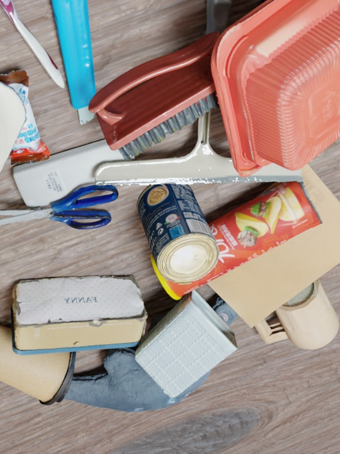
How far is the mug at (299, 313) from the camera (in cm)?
87.9
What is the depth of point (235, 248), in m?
0.703
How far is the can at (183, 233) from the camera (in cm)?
69.0
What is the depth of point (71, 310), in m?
0.723
